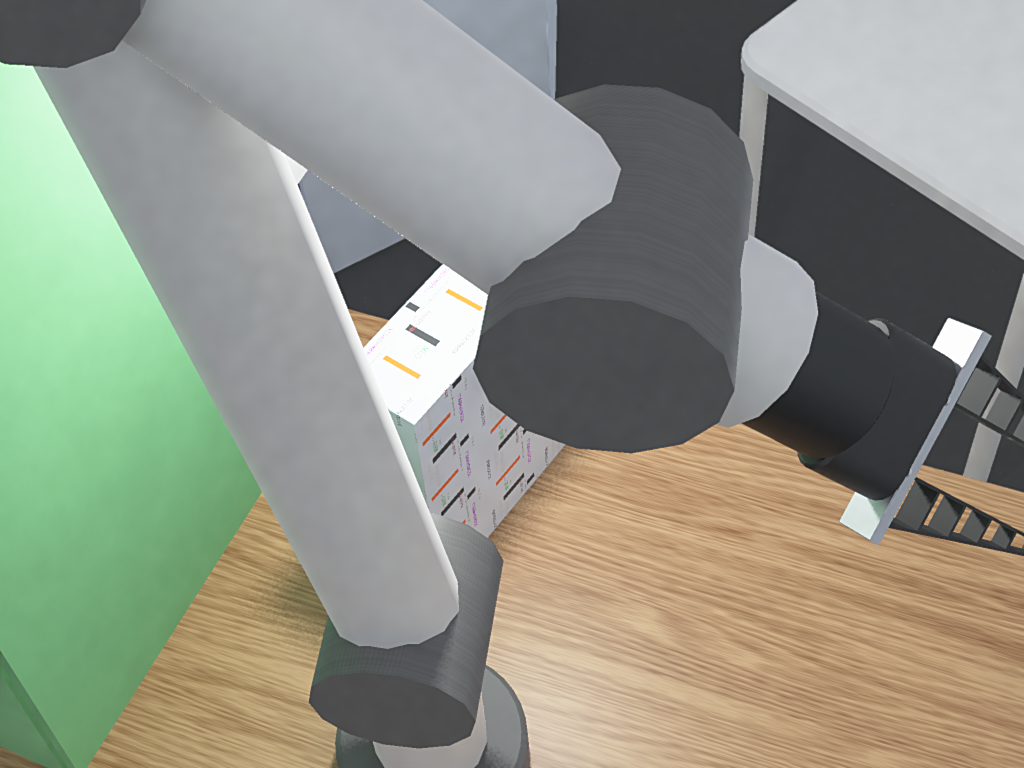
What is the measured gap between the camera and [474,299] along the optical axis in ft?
3.542

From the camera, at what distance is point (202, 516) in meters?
1.169

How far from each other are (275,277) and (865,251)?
5.528 feet

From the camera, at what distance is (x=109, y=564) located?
1.067 metres

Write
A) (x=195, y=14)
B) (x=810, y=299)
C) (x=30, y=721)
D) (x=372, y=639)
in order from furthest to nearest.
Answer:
1. (x=30, y=721)
2. (x=372, y=639)
3. (x=810, y=299)
4. (x=195, y=14)

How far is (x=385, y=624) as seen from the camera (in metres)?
0.898

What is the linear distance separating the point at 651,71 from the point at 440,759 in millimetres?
1625

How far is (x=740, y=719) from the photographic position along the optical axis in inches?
44.30

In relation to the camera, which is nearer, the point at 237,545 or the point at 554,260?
the point at 554,260

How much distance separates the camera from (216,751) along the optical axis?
113.1 cm

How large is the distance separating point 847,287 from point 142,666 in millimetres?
1320

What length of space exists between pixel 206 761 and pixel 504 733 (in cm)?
20.3

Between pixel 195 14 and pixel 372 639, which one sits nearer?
pixel 195 14

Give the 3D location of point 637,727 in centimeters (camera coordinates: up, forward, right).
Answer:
(-22.7, 112.5, 8.3)

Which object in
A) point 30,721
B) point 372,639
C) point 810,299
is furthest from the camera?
point 30,721

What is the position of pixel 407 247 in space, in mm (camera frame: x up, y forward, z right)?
(186, 2315, -142)

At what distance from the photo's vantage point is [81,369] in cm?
96.2

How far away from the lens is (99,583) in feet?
3.487

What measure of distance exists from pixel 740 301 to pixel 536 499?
62.1 centimetres

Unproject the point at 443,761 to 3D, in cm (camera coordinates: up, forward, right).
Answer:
(-23.1, 104.3, -4.2)

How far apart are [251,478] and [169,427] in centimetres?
15.1

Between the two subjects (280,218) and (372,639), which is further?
(372,639)

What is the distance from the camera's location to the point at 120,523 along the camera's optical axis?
106.3 cm
